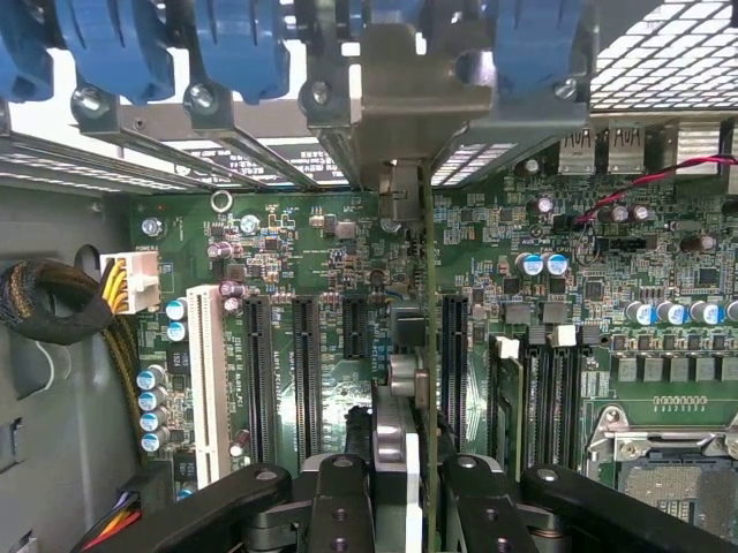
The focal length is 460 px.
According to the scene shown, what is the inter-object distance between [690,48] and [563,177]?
0.086m

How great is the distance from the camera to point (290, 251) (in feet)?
0.621

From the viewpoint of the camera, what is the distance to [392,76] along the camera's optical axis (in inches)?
2.93

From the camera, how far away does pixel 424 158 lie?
116 millimetres

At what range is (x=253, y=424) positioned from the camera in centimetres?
19.4

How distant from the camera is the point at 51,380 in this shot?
0.484 ft

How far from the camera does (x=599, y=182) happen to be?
0.180 metres

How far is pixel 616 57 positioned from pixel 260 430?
0.590 ft

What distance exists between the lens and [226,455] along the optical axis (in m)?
0.192

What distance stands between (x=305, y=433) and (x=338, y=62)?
0.159m

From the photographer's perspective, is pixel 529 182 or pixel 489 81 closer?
pixel 489 81

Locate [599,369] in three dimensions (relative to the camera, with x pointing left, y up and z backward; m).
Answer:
(-0.097, -0.037, -0.189)

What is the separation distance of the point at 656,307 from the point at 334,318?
13.3cm

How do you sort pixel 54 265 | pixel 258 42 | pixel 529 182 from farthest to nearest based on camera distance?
1. pixel 529 182
2. pixel 54 265
3. pixel 258 42

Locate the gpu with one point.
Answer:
(429, 346)

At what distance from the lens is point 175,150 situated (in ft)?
0.338

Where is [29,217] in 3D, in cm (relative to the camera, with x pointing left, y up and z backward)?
(11.1, 2.1, -14.7)

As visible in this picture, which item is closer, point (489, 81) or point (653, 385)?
point (489, 81)
